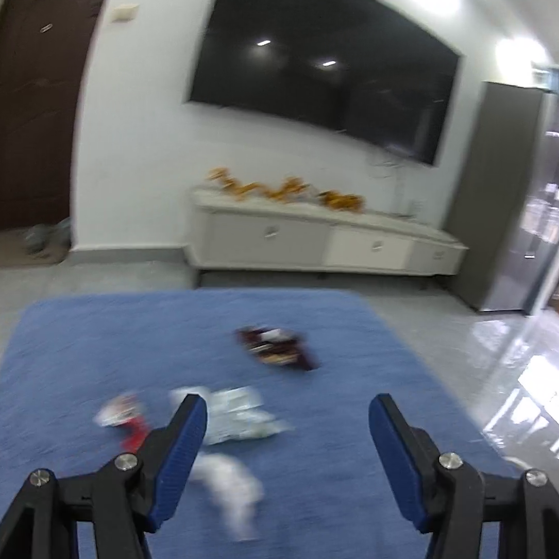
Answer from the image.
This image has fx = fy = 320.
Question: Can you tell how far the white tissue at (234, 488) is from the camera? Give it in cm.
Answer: Roughly 22.5 centimeters

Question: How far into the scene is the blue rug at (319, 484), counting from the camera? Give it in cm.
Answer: Roughly 26.6 centimeters

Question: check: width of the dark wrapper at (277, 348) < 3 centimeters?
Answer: No

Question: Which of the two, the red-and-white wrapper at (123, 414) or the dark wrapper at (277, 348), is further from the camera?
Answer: The dark wrapper

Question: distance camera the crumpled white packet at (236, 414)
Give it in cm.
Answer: Roughly 27.4 centimeters

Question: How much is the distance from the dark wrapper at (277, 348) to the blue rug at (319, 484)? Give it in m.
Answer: Roughly 0.172 meters

